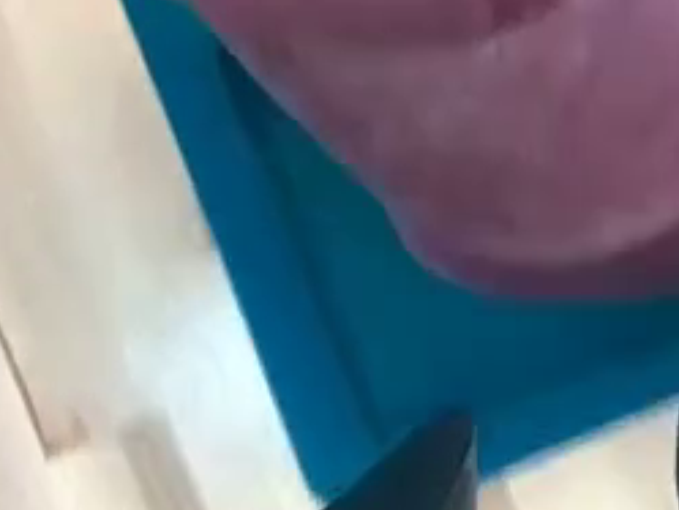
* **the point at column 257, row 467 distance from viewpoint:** 32.2 centimetres.
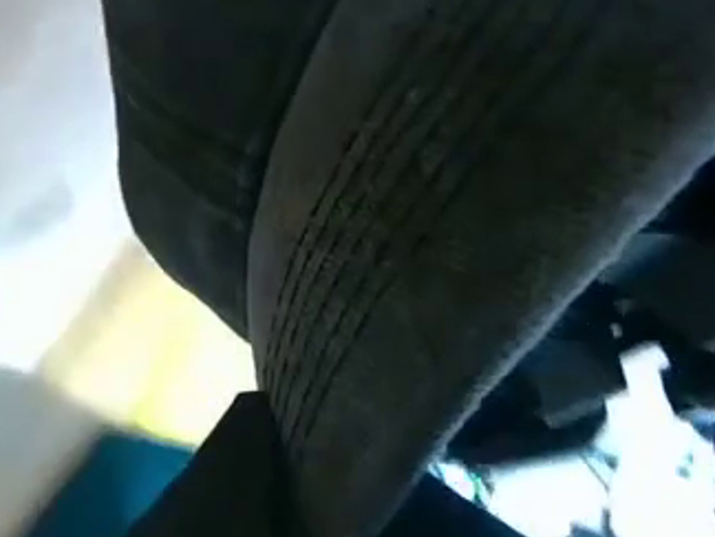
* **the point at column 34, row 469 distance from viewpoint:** 27.8 centimetres.
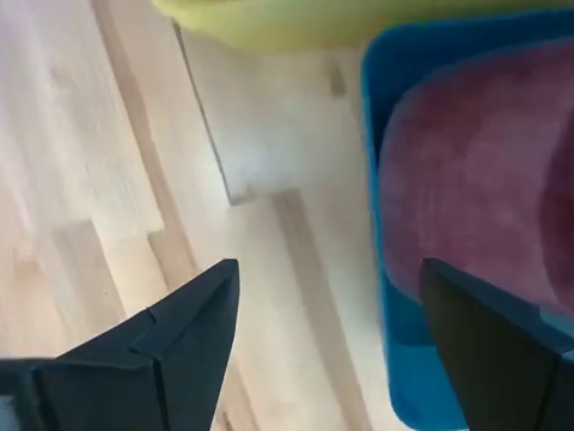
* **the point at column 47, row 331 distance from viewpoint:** 26.0 centimetres.
